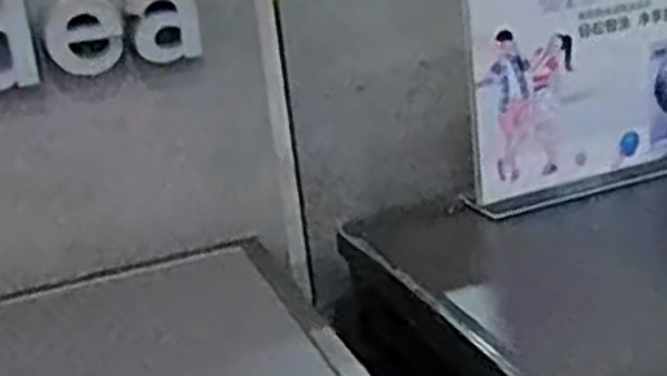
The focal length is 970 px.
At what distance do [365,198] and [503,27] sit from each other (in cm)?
24.9

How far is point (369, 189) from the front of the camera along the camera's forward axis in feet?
3.320

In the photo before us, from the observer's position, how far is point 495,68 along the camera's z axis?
2.842ft

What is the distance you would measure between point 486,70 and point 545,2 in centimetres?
8.1

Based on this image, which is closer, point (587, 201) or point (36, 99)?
point (36, 99)

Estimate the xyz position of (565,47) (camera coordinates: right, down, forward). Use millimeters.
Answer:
(213, -129, 886)

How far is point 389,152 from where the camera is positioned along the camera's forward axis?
39.53 inches

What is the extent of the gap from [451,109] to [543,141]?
0.128m

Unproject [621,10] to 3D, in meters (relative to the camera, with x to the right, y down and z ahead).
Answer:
(0.269, -0.166, 0.901)

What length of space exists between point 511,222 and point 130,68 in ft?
1.228

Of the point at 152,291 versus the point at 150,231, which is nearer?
the point at 152,291

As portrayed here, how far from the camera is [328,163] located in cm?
99.0

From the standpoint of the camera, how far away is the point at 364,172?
3.294ft

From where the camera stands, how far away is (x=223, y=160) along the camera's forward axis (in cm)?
92.5

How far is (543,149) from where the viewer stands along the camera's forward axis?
91.1 centimetres

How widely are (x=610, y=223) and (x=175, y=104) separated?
430 mm

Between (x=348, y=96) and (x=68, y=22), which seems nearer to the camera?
(x=68, y=22)

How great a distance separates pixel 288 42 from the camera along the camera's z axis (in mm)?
937

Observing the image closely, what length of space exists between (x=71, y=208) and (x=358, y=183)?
29.0 cm

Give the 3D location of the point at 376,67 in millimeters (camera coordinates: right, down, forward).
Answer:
(44, -122, 977)

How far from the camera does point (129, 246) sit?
0.926 m
